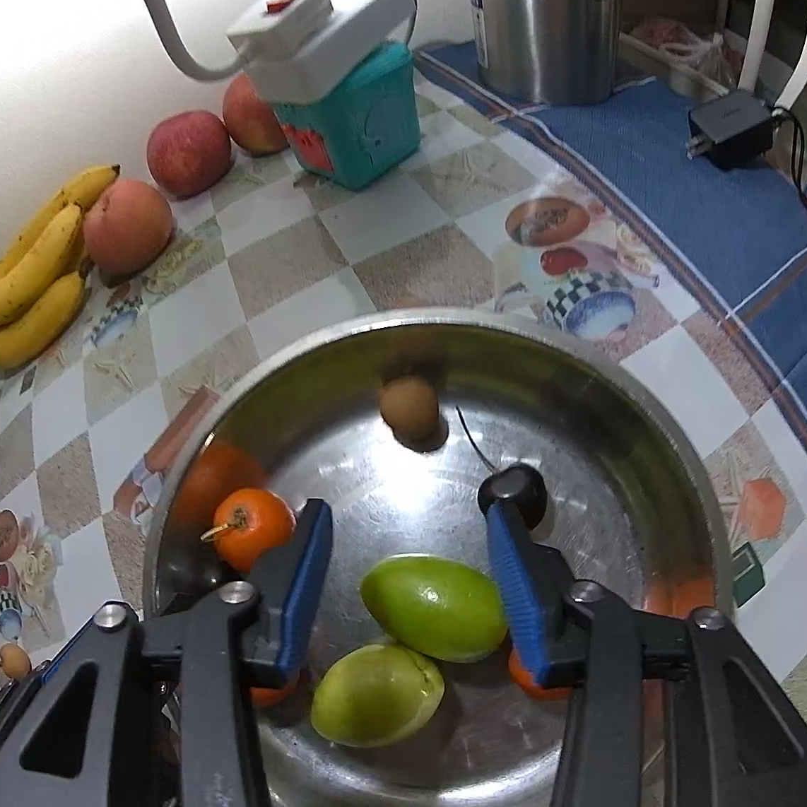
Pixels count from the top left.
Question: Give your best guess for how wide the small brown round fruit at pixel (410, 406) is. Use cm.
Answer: 2.4

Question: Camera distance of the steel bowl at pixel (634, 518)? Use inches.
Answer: 6.2

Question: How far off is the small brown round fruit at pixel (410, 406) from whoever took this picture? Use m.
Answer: 0.179

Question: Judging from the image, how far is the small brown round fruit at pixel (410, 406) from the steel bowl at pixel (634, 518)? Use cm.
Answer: 10.6

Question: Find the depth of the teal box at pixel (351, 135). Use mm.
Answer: 223

